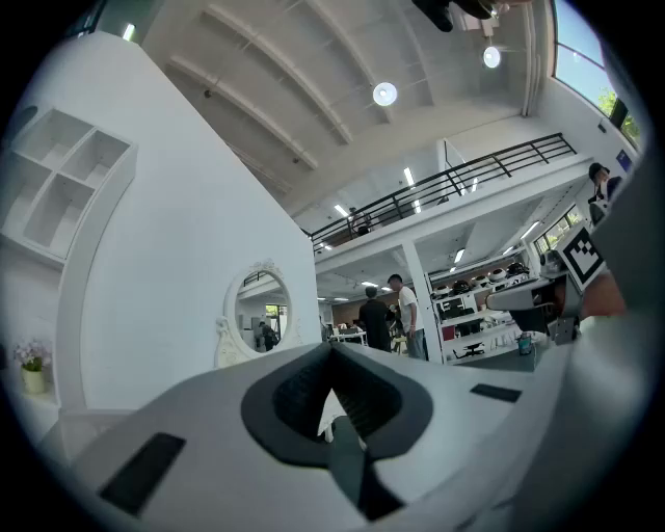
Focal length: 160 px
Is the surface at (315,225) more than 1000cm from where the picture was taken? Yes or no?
no
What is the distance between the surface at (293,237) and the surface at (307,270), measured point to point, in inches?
14.9
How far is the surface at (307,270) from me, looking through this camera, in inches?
63.6
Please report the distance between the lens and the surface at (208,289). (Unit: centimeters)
73.1
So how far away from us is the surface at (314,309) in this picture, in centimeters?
147.9
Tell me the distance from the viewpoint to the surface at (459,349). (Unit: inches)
100.3
